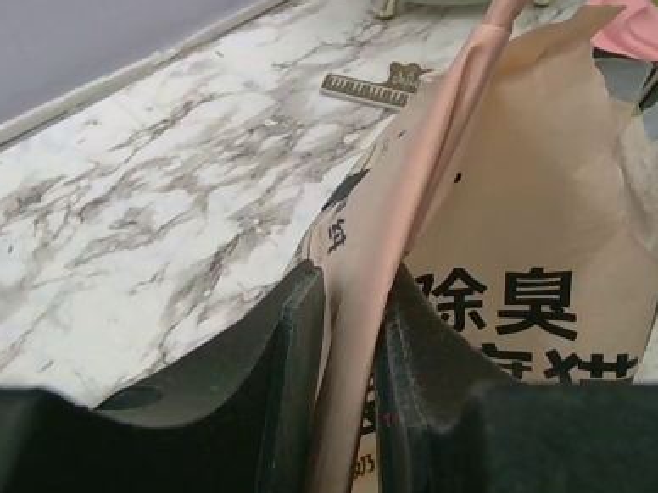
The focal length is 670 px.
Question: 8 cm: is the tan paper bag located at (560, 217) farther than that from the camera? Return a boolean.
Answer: True

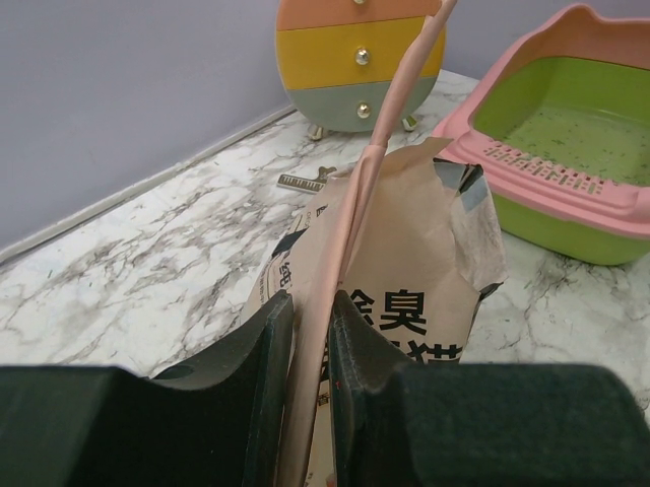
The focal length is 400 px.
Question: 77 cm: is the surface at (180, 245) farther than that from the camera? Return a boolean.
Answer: False

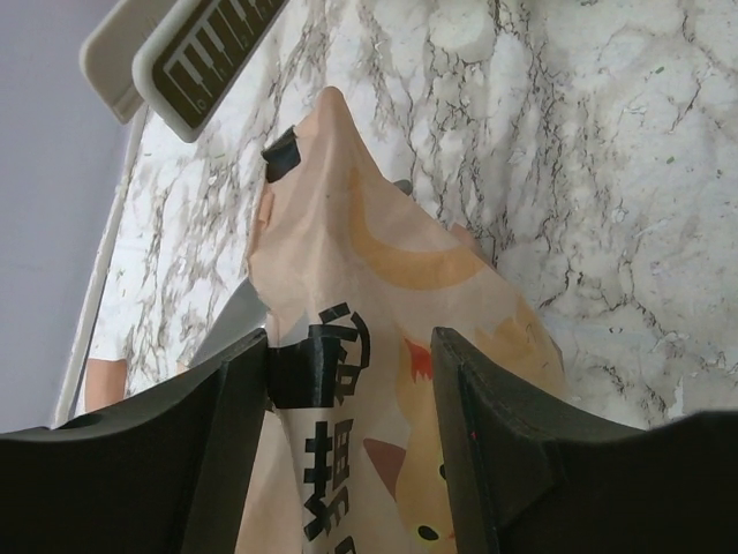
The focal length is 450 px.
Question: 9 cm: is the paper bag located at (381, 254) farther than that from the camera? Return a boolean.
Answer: True

